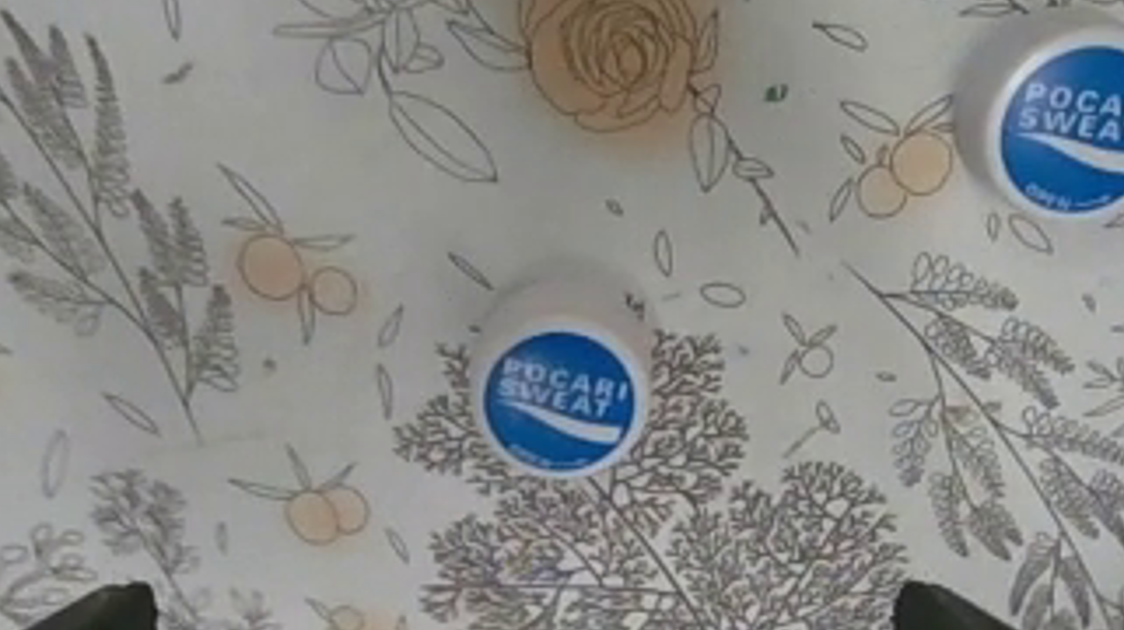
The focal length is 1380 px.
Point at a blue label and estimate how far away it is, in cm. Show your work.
Location: (1087, 113)
Opposite edges: (1087, 47), (1087, 211)
Size in the image = 211 - 47 = 164 px
Real size ≈ 2.4 cm
Distance from the camera = focal length · real size / size in the image = 1380 · 2.4 / 164 = 20.2 cm
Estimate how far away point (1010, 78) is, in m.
0.197
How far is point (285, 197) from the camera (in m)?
0.224
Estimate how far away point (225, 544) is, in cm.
25.3
